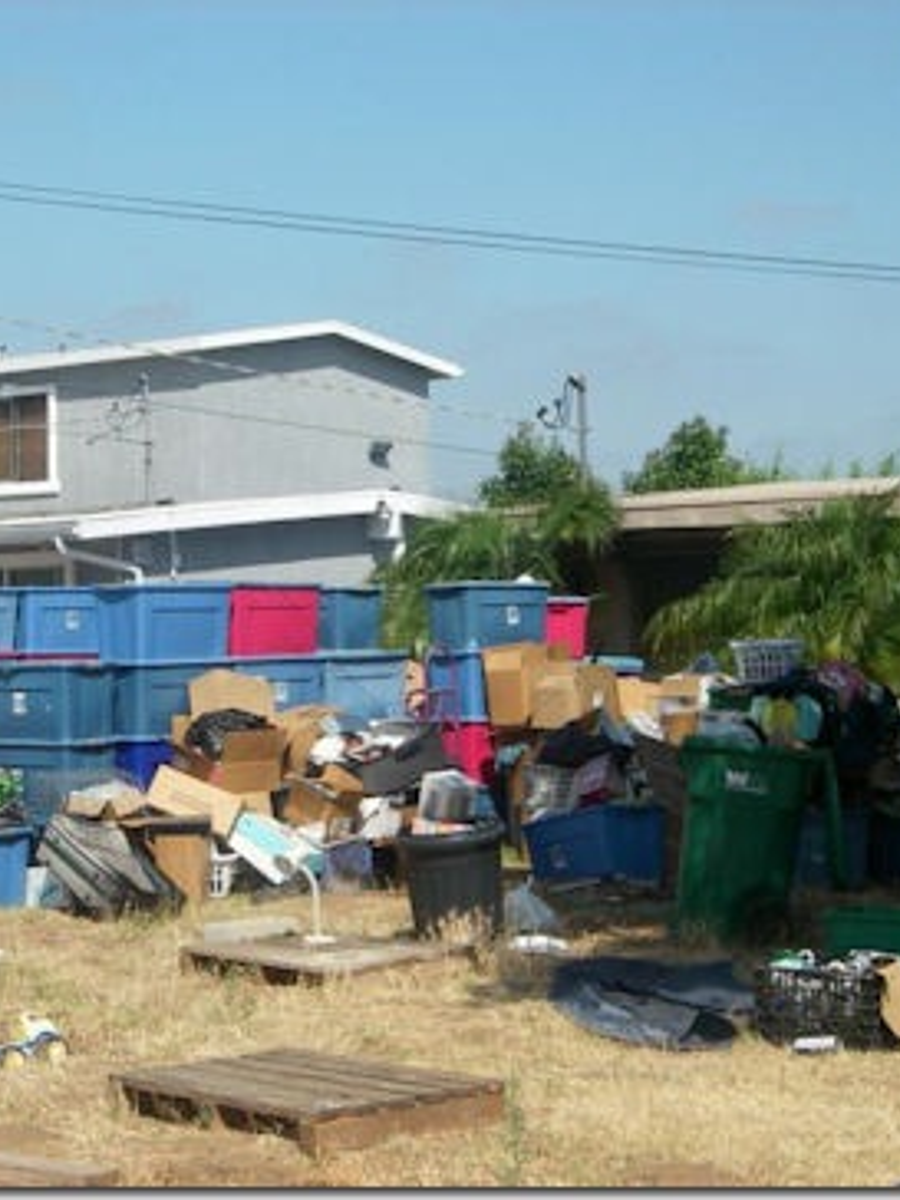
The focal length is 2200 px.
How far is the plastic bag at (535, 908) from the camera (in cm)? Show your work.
Edges: (504, 920), (561, 920)
Actual size ≈ 30.4 cm
Apparent size = 561 - 504 = 57 px
Depth = focal length × actual size / apparent size = 2200 × 30.4 / 57 = 1173.3 cm
